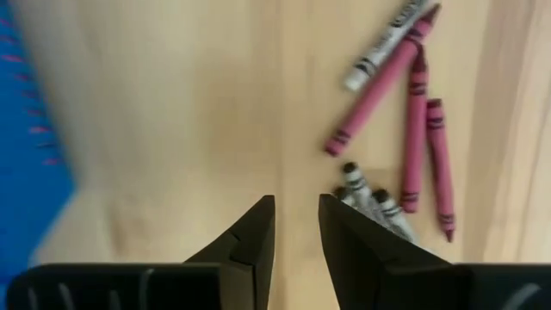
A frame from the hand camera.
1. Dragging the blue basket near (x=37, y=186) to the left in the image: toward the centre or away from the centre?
away from the centre
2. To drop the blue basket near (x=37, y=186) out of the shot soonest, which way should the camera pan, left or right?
right
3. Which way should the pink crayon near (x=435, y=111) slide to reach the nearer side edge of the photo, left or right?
right
